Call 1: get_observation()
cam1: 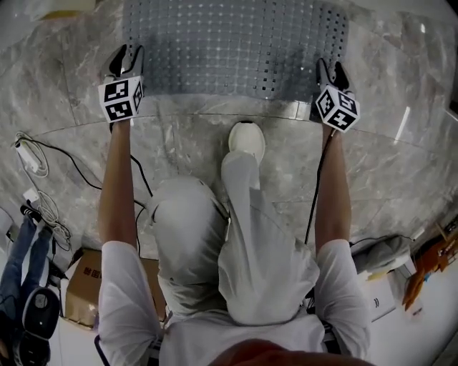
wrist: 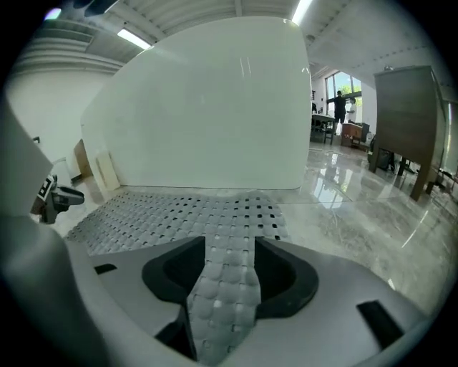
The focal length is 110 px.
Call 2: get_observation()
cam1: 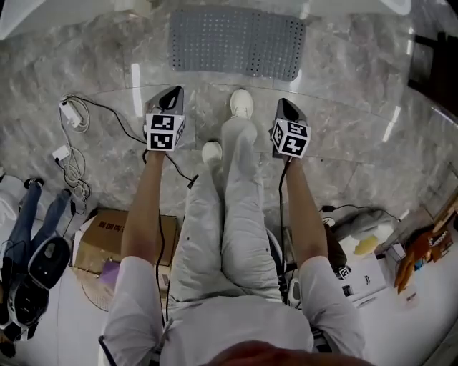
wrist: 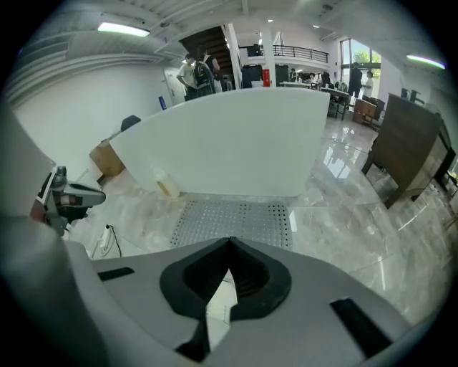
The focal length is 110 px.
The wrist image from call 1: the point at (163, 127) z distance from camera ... 287 mm.
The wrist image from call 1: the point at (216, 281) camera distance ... 123 mm.
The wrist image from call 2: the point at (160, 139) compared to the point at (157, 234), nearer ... The point at (160, 139).
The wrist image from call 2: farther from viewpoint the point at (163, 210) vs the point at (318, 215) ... The point at (163, 210).
